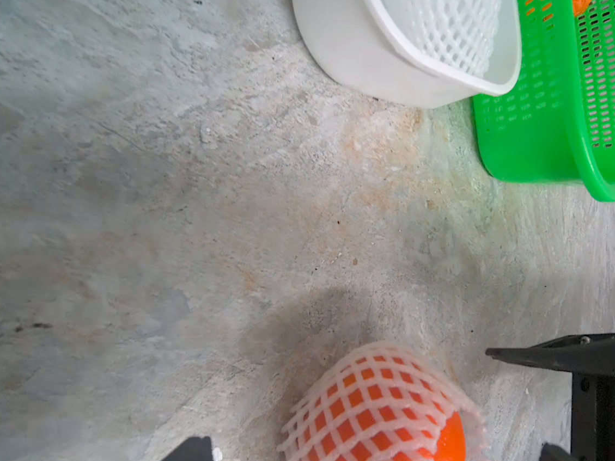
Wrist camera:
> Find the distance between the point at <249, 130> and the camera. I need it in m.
Depth: 0.189 metres.
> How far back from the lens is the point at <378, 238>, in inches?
Around 9.0 inches.
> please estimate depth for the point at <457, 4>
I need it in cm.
I'd say 19.4 centimetres.
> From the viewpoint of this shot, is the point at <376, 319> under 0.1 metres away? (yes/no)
No.
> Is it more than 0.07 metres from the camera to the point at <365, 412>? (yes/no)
Yes.
